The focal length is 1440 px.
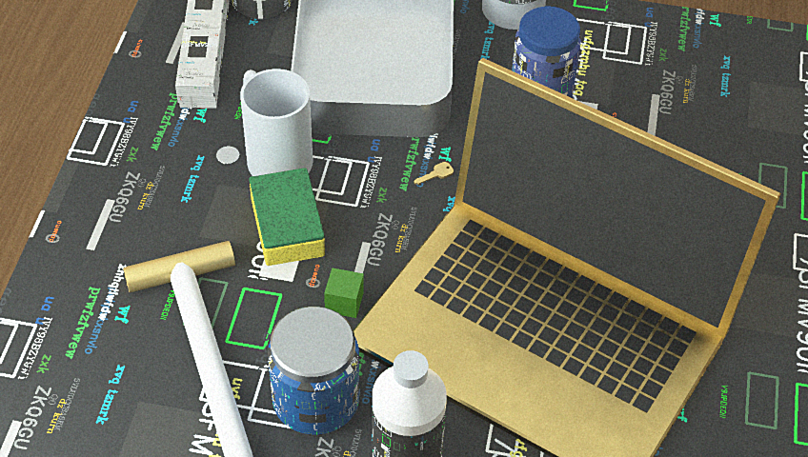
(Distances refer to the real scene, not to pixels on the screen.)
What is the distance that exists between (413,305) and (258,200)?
7.84 inches

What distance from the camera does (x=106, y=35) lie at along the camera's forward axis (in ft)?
8.63

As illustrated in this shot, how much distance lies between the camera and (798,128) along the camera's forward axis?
1.62 m

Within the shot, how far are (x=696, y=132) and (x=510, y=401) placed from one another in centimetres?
42.7

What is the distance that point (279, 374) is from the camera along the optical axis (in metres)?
1.30

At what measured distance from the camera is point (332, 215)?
1.53m

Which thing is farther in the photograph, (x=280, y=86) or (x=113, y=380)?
(x=280, y=86)

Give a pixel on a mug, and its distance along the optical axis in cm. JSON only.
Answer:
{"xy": [279, 133], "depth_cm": 148.9}

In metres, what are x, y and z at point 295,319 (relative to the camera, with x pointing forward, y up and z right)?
(1.321, -0.084, -0.099)

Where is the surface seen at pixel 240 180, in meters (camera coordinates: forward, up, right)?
(1.559, 0.052, -0.177)

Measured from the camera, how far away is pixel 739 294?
1.39m

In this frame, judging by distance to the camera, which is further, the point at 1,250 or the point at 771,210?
the point at 1,250

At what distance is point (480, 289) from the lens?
57.43 inches

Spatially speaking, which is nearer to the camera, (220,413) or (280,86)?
(220,413)

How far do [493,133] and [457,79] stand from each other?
235 millimetres

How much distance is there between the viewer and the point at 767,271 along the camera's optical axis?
1495 millimetres

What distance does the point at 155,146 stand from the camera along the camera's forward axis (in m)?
1.59

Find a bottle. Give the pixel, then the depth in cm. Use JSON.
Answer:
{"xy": [409, 409], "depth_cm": 124.2}

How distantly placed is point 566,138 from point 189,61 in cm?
47.1
